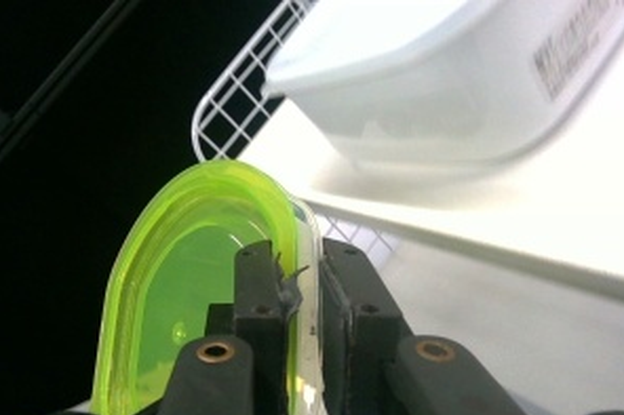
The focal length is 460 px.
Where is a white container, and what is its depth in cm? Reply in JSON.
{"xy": [454, 72], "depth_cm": 13.7}
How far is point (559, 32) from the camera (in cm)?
13.7
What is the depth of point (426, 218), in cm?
17.5
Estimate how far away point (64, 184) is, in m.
1.11
